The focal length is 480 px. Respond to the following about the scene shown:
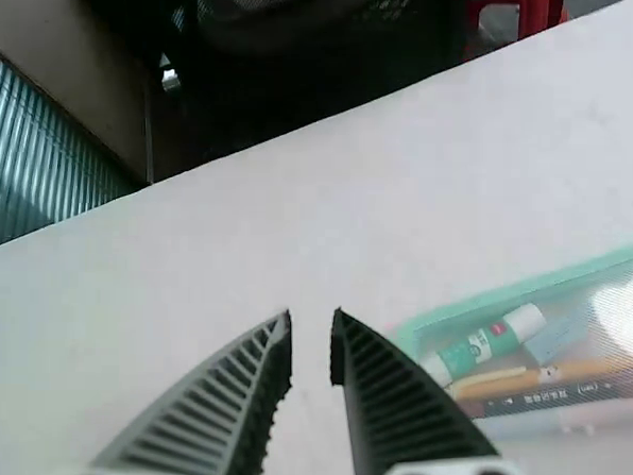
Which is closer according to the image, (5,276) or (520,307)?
(520,307)

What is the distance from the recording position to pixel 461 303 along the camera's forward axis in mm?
327

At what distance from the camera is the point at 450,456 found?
85mm

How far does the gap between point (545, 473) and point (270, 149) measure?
0.335 metres

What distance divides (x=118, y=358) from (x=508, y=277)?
297 millimetres

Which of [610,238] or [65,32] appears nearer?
[610,238]

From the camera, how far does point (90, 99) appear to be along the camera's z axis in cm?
110.1

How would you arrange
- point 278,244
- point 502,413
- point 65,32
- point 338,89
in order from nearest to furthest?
point 502,413, point 278,244, point 338,89, point 65,32

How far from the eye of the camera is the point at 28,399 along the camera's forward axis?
1.242 ft

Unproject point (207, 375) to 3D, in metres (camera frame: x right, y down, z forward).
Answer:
(-0.024, 0.030, 0.104)

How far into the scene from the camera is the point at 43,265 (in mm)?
461

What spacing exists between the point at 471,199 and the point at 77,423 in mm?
340

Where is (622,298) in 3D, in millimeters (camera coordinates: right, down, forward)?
(196, 39, 307)

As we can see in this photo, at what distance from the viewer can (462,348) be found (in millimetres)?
310

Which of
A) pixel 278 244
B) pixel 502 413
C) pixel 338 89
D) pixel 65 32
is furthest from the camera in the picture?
pixel 65 32

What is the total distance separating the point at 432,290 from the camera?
0.338 metres

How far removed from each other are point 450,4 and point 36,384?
67.9 cm

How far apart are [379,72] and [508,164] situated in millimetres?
409

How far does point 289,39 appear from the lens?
2.197 ft

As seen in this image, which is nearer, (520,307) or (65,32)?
(520,307)

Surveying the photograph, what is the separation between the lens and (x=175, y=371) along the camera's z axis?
35.4 cm

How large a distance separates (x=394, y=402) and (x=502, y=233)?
0.282 metres

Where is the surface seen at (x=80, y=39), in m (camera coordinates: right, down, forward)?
(-0.548, -0.458, 1.116)
